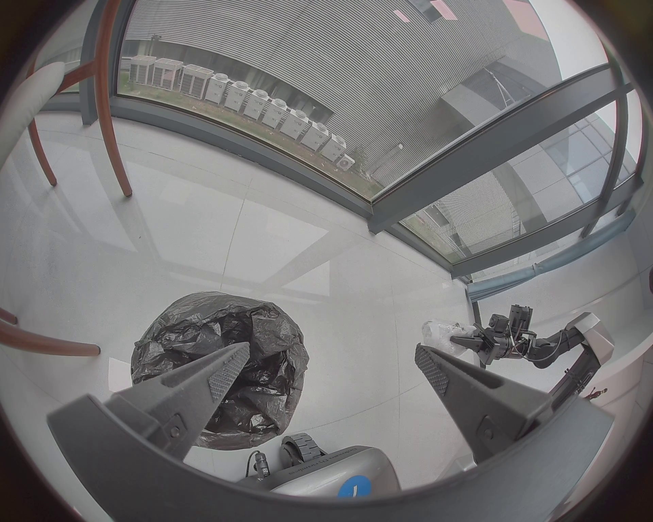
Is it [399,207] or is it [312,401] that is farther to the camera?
[399,207]

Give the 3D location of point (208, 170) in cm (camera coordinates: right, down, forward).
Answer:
(-40.6, -31.6, 49.4)

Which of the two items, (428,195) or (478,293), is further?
(478,293)

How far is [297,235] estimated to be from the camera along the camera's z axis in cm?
65.0

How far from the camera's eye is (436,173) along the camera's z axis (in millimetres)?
616

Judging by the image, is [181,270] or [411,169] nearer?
[181,270]

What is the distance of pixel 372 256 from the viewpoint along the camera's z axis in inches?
34.89

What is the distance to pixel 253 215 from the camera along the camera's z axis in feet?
1.836

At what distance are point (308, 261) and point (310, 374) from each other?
385 millimetres

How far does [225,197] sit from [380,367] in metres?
0.879

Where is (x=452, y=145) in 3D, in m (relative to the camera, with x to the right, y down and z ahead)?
(0.530, -0.493, 0.555)

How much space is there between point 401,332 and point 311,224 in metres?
0.698

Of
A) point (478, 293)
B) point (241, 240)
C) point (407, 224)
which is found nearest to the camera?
point (241, 240)

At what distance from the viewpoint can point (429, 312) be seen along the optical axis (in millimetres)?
1089

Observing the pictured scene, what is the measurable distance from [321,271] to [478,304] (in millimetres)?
2733

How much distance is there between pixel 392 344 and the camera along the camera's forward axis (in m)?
0.755

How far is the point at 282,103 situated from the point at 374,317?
0.940m

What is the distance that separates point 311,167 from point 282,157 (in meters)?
0.147

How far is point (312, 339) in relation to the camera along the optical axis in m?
0.541

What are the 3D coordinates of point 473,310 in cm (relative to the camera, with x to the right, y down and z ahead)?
(218.4, 71.5, 207.9)

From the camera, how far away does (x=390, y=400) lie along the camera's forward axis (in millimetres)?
631

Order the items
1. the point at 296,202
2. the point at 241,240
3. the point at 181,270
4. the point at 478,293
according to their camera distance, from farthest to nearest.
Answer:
the point at 478,293 > the point at 296,202 > the point at 241,240 > the point at 181,270

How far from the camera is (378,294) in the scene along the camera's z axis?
81.1cm
